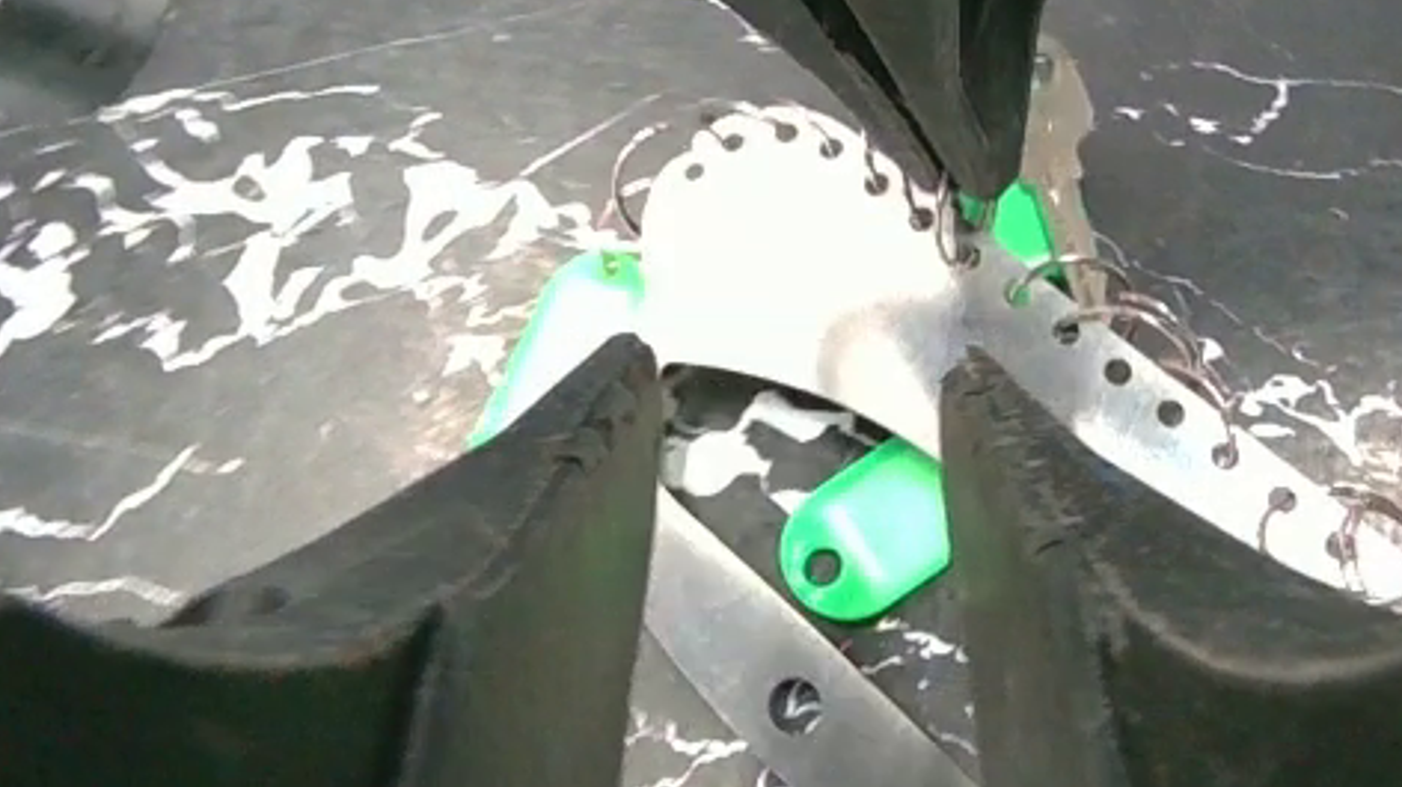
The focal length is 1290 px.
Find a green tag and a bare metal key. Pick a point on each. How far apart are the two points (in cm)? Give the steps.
Green tag: at (862, 539), depth ≈ 19.9 cm
Bare metal key: at (1064, 108), depth ≈ 22.8 cm
Offset across the image ≈ 7.8 cm
Depth offset = 22.8 - 19.9 = 2.9 cm
Distance = √(offset across the image² + depth offset²) = √(7.8² + 2.9²) = 8.3 cm
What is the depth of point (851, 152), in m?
0.217
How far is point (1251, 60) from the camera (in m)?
0.240
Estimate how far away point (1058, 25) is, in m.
0.250
